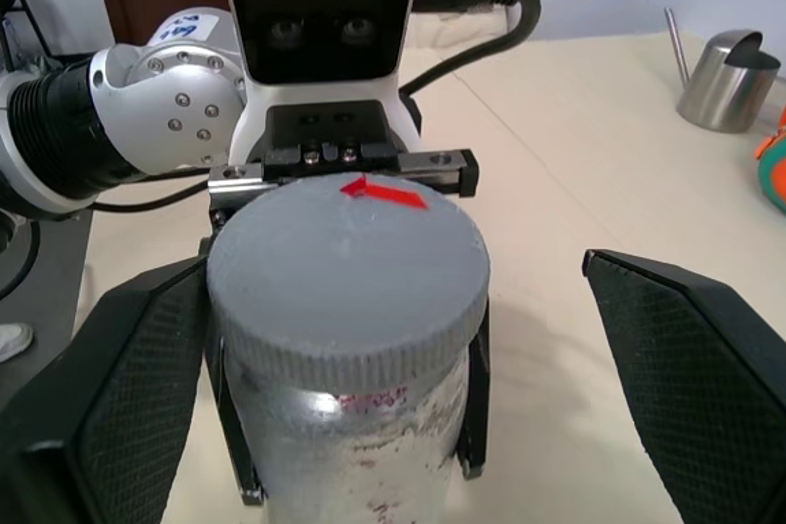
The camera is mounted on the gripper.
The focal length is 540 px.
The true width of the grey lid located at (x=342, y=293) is 45 millimetres.
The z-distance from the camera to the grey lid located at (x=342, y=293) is 84 millimetres.
